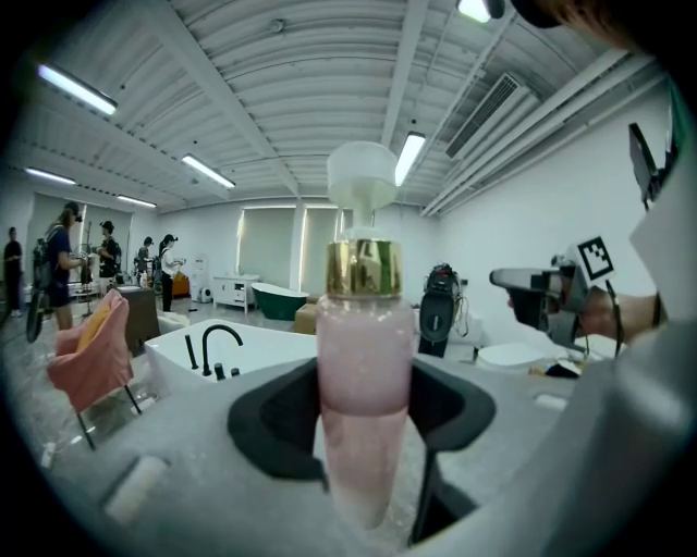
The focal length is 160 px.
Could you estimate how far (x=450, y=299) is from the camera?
150.3 centimetres

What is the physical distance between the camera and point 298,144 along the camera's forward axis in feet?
6.386

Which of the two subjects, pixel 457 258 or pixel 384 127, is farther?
pixel 457 258

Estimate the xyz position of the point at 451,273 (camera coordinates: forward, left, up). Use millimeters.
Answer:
(1568, -973, 9)

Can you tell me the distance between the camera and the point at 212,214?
343.8cm

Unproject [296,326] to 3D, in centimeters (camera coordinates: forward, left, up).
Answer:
(221.3, 85.8, -75.0)

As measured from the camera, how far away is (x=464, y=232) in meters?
2.688

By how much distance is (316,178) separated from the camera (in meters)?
2.973

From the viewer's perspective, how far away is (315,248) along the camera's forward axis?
3698 millimetres

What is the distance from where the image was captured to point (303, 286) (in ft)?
12.192

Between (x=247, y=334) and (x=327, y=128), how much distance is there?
2474mm

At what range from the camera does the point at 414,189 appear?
10.373 ft

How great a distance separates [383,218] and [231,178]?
3.455 m

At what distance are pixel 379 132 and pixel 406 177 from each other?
1.193 m

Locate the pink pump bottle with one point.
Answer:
(366, 358)

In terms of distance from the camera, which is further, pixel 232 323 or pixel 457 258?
pixel 457 258

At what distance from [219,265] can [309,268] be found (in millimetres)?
2443

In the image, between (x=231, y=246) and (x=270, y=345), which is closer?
(x=270, y=345)
